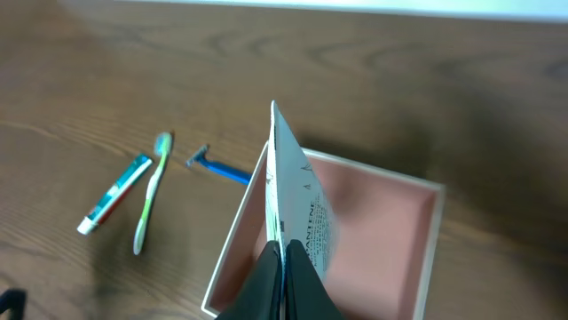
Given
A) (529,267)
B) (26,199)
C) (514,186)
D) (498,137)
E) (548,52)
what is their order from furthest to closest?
(26,199)
(548,52)
(498,137)
(514,186)
(529,267)

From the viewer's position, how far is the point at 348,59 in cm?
46.0

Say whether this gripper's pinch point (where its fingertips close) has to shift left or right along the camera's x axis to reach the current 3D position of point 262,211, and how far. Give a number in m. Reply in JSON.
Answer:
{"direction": "left", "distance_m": 0.024}

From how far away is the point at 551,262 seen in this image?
0.311 meters

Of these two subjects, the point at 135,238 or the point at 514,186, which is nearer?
the point at 514,186

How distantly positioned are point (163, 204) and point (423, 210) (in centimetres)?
35.9

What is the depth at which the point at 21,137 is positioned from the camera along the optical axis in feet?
1.809

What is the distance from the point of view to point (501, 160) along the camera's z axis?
1.177 ft

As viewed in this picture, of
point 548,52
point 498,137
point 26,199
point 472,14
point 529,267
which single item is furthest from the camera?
point 26,199

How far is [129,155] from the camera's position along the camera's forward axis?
0.482 meters

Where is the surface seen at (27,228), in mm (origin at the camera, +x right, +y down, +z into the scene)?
(-418, 116, 471)

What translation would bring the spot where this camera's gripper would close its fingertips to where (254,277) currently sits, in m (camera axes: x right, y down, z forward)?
(-0.007, -0.005, -0.023)

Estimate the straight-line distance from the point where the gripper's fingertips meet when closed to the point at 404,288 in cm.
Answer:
29.6

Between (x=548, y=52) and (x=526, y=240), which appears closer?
(x=526, y=240)

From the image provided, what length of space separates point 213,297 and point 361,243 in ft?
0.606

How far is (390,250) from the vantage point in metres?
0.348

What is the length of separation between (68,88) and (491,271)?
759mm

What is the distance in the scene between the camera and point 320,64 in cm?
46.8

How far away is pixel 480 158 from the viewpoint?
1.198ft

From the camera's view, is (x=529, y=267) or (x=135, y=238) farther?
(x=135, y=238)

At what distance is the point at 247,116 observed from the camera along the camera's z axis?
18.14 inches

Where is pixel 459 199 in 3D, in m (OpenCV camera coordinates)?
(0.220, 0.050, 0.353)

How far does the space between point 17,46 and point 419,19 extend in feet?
2.824

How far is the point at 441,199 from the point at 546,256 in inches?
6.25

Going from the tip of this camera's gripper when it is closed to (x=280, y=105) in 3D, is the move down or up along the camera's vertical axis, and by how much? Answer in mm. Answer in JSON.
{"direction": "up", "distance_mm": 119}

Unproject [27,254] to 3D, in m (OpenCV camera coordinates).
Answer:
(-0.402, 0.152, 0.453)

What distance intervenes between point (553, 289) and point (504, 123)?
198 mm
